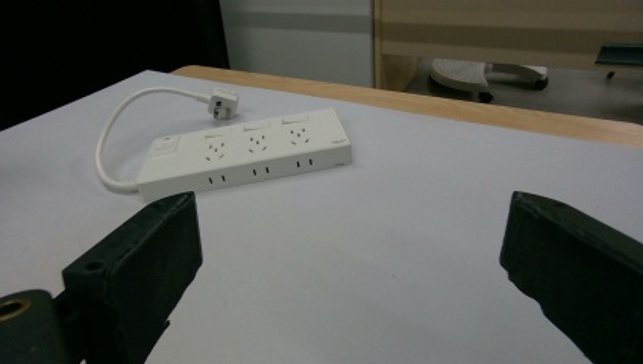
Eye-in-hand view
I'm about to grab the plug at (223, 99). How wide is it? No need to be exact. around 0.03 meters
What's the z-distance of the plug at (223, 99) from the camera? No need to be exact. around 0.43 meters
How long is the power strip at its longest point? No need to be exact. around 0.21 meters
Checking: how far is the power strip at (231, 155) from the plug at (223, 99)? No need to be exact. around 0.13 meters
